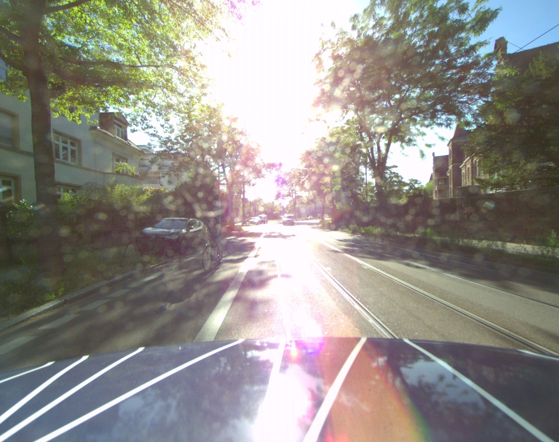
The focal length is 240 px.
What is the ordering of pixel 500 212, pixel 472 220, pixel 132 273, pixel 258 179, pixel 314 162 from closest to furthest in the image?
pixel 132 273 < pixel 500 212 < pixel 472 220 < pixel 314 162 < pixel 258 179

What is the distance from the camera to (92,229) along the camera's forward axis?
1133 centimetres

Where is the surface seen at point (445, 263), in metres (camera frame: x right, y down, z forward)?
(6.50, 1.64, 9.16)

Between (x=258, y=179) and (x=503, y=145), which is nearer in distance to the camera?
(x=503, y=145)

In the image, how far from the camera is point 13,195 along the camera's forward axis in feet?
41.3

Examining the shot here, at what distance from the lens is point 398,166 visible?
42.0 metres

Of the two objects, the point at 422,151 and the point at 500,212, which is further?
the point at 422,151

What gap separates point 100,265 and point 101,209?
19.4 feet

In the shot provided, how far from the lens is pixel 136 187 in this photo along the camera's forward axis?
19076 millimetres

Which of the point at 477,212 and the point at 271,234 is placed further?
the point at 271,234

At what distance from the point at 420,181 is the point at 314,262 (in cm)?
8020

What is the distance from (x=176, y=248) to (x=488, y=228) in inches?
569

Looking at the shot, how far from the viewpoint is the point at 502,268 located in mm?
6941

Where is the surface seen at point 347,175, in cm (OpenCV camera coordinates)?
(1186, -789, 4088)

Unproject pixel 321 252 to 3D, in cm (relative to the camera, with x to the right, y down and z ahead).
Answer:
(192, 142, 1077)

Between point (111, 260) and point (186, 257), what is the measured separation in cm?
299

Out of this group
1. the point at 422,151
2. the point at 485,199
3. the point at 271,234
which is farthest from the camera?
the point at 271,234

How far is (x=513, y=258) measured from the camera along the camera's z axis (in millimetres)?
7298

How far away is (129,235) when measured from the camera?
13.6 meters

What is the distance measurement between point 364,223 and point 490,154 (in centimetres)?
1367

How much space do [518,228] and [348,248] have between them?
23.1ft

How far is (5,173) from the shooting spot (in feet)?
39.5

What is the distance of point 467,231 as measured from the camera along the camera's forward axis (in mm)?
12342
